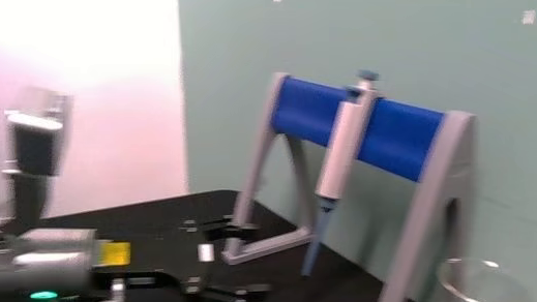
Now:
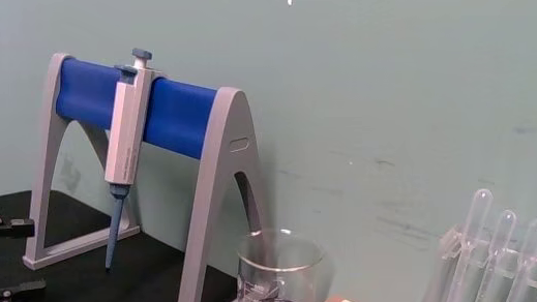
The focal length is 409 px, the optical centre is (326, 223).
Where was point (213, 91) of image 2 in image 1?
[439, 114]
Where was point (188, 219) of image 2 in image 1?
[369, 235]
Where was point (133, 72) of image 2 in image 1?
[359, 92]
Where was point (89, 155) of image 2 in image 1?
[279, 165]
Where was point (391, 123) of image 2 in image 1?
out of view
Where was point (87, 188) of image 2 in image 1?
[272, 194]
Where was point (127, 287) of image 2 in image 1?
[311, 294]
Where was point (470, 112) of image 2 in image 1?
out of view
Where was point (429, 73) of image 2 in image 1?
out of view
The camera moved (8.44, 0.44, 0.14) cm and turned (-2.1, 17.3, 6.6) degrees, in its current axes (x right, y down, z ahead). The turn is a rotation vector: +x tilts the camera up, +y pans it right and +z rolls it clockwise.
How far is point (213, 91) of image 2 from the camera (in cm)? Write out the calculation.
Match in image 1: (439, 114)
Lens distortion: small
With the camera's turn undone = (439, 114) rotated by (2.1, -17.3, -6.6) degrees = (300, 96)
Shift in x = 300 - 213 = 87 px
Pixels from centre = 300 - 326 = -26 px
Depth = (focal length · move right - pixels from centre · move ahead) / shift = (409 · 8.44 - (-26) · 0.14) / 87 = (3451.96 - (-3.64)) / 87 = 3455.6 / 87 = 39.7 cm
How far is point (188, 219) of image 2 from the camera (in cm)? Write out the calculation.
Match in image 1: (369, 235)
Lens distortion: small
With the camera's turn undone = (369, 235) rotated by (2.1, -17.3, -6.6) degrees = (245, 222)
Shift in x = 245 - 188 = 57 px
Pixels from centre = 245 - 326 = -81 px
Depth = (focal length · move right - pixels from centre · move ahead) / shift = (409 · 8.44 - (-81) · 0.14) / 57 = (3451.96 - (-11.34)) / 57 = 3463.3 / 57 = 60.8 cm
